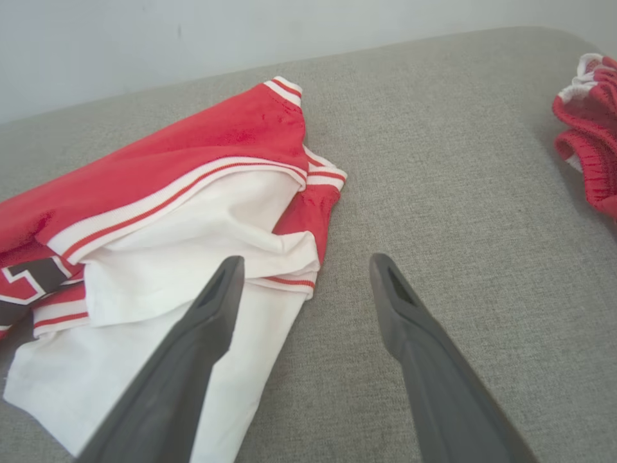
farther target (the spot at (x=554, y=438), the spot at (x=119, y=265)) = spot at (x=119, y=265)
farther target (the spot at (x=236, y=245), the spot at (x=262, y=377)) = spot at (x=236, y=245)
farther target (the spot at (x=478, y=319), the spot at (x=42, y=84)) = spot at (x=42, y=84)
estimated depth of the spot at (x=481, y=99) (inches) = 10.3
the spot at (x=119, y=265) distance from the spot at (x=554, y=438) (inches) = 9.1
